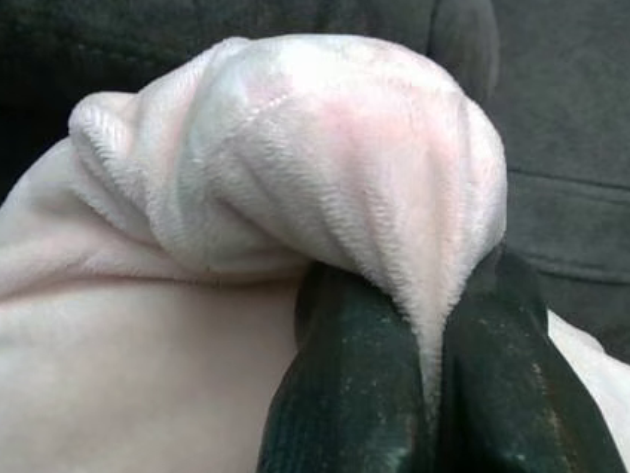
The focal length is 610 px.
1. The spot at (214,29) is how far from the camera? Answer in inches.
about 6.7 in
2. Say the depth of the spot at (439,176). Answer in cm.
about 6.9 cm
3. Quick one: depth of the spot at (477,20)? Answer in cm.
about 20.7 cm
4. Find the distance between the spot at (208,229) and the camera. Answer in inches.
about 3.4 in
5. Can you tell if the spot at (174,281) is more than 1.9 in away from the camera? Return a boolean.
true
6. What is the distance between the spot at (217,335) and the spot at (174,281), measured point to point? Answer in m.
about 0.013 m
